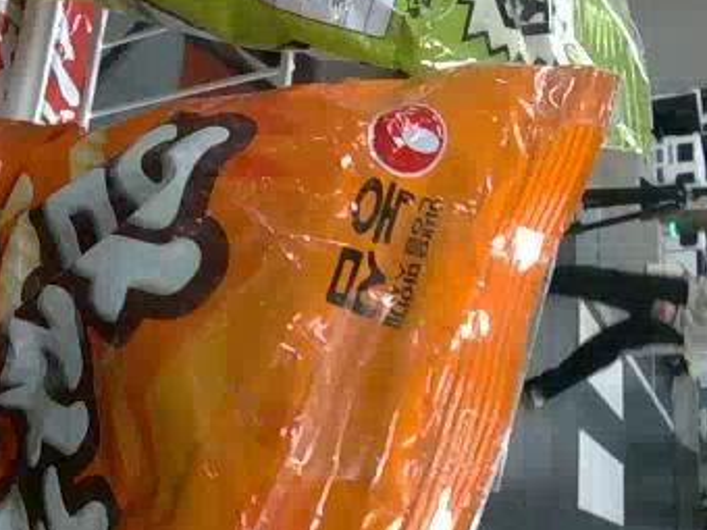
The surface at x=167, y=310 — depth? It's about 126mm away.
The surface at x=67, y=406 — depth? It's about 131mm away.
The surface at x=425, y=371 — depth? It's about 133mm away.
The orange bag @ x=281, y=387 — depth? It's about 122mm away.
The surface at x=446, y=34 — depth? It's about 180mm away.
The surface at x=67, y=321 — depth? It's about 133mm away.
